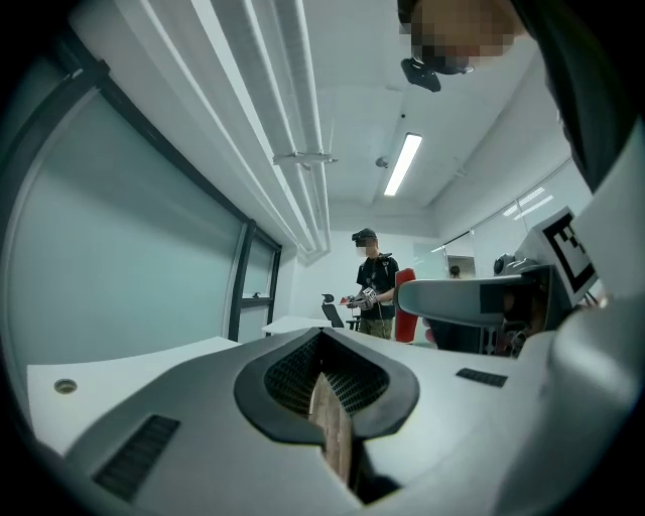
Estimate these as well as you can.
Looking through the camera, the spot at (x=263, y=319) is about 7 feet away.
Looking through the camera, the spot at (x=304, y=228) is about 8 feet away.
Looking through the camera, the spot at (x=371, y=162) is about 8 feet away.
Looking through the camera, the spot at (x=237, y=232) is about 5 feet away.
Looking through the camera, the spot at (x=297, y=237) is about 8 feet away.
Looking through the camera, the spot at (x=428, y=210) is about 11 feet away.
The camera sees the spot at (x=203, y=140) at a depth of 2 feet.
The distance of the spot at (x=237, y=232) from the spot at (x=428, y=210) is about 14 feet.
